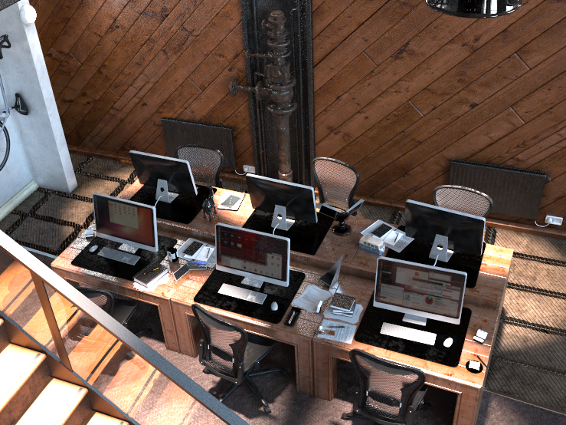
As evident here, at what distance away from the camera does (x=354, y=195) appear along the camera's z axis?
8.43 meters

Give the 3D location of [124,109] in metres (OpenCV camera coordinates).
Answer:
(-2.12, -1.38, 9.00)

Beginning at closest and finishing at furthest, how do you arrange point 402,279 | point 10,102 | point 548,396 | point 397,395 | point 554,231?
point 397,395
point 402,279
point 548,396
point 554,231
point 10,102

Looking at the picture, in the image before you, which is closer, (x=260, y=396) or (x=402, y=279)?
(x=402, y=279)

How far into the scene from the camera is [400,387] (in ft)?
17.1

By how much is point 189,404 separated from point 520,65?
480cm

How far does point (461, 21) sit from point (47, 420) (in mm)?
5218

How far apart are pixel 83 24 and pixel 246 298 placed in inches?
176

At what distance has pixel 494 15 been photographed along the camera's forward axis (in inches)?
124

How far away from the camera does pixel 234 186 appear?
29.1ft

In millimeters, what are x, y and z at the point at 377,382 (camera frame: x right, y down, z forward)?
(726, 1300, 5271)

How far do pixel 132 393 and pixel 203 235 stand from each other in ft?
9.03

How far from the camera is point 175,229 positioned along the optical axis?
6.89 meters

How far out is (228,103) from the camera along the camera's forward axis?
834cm

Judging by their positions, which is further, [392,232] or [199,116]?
[199,116]

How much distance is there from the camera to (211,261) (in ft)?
21.4

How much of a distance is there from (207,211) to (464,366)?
307 centimetres

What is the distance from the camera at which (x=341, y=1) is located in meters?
7.06

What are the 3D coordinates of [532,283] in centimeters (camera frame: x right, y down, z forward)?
(259, 73, 718)

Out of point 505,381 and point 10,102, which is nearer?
point 505,381

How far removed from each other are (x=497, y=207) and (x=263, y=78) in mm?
3085

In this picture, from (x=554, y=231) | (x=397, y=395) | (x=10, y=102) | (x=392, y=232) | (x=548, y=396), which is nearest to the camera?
(x=397, y=395)

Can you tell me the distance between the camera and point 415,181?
26.4 ft
